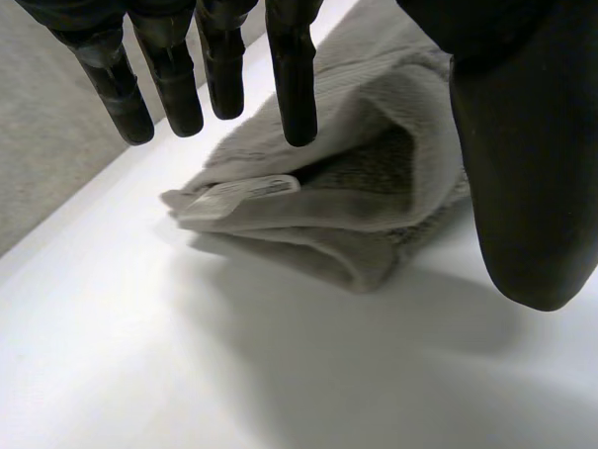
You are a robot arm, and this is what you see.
**How much more distant from the viewpoint is the surface at column 35, row 162 than the surface at column 44, row 367 (m)? Number only.**
0.259

